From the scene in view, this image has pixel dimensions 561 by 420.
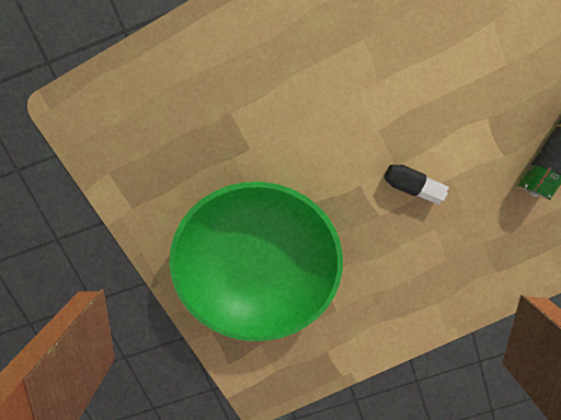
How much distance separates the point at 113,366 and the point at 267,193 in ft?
0.544

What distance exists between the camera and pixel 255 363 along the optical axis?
249 mm

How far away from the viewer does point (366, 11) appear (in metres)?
0.191

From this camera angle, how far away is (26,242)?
0.728 feet

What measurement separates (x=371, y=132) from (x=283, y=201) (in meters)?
0.065

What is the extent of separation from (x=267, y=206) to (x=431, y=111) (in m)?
0.108

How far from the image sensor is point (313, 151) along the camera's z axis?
210mm

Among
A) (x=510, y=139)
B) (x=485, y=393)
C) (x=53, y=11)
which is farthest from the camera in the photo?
(x=485, y=393)

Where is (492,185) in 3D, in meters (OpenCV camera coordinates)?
(0.128, -0.015, 0.218)

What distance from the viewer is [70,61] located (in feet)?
0.640

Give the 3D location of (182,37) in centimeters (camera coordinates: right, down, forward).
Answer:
(-5.2, -9.2, 19.2)

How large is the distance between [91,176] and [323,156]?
13.6 centimetres

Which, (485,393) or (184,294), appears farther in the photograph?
(485,393)

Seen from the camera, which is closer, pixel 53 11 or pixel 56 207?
pixel 53 11

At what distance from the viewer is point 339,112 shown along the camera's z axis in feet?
0.671

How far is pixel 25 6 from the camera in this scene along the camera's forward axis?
0.614 feet

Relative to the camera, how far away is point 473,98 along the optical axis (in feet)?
0.671

